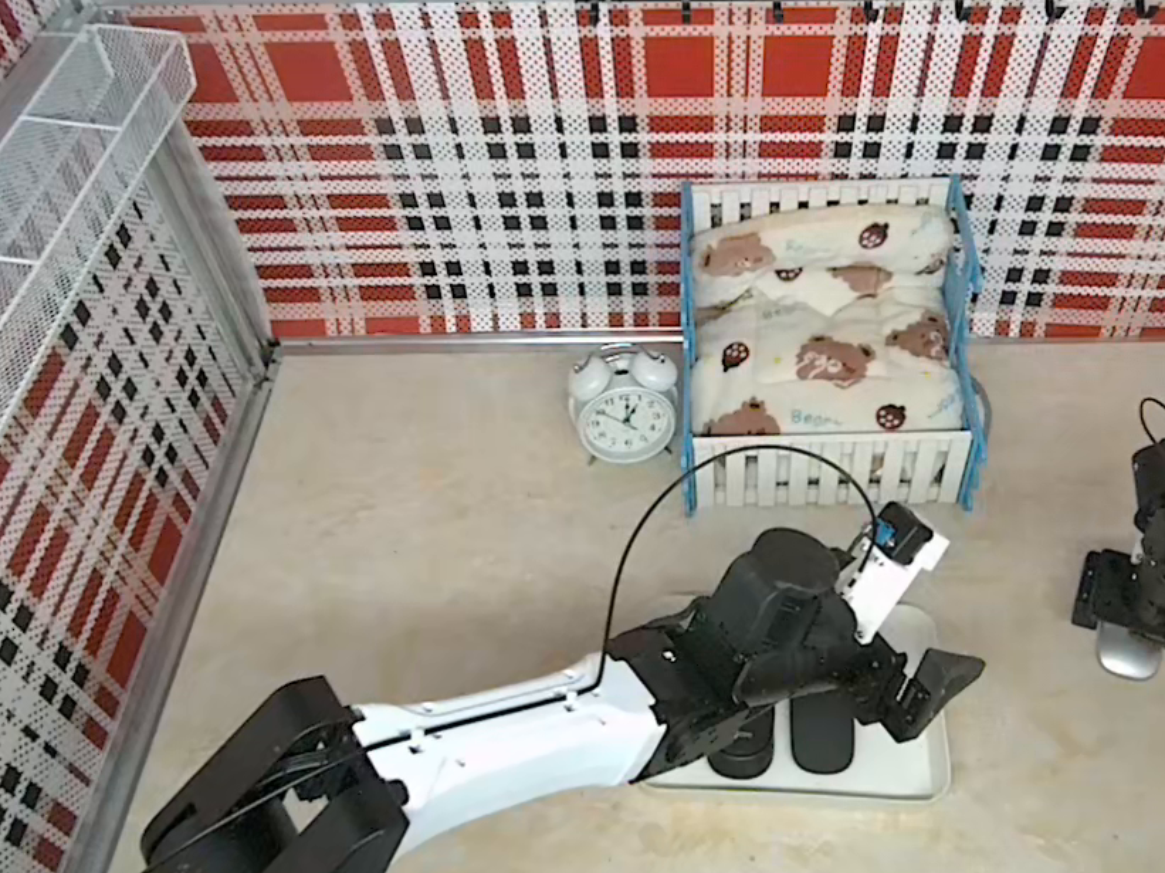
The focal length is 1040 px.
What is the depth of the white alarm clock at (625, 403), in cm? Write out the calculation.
Endpoints: (625, 342), (625, 464)
True size ≈ 13.4 cm
Apparent size = 464 - 342 = 122 px
Distance from the camera = focal length · true size / apparent size = 1040 · 13.4 / 122 = 114.2 cm
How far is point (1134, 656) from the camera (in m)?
1.00
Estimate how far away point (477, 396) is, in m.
1.19
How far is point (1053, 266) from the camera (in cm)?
120.8
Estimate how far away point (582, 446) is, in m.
1.08
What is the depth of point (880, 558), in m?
0.69
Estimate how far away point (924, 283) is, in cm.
113.9
